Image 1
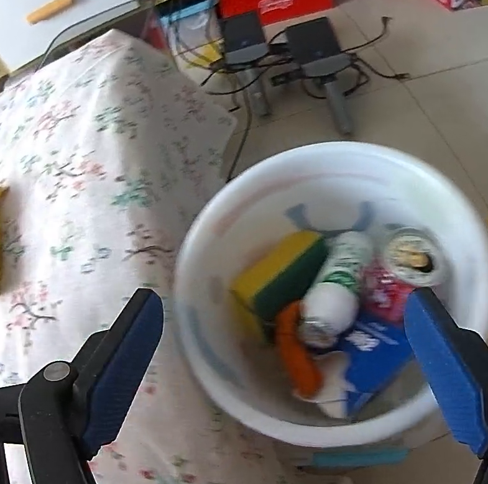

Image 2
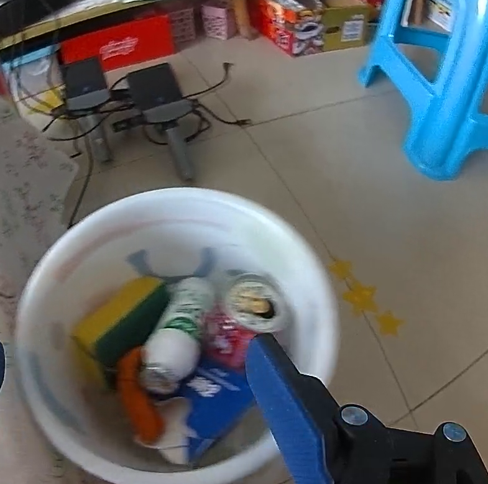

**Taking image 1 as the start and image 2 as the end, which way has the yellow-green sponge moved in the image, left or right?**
Left.

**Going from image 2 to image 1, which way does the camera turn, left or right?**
Left.

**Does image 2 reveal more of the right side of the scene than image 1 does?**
Yes.

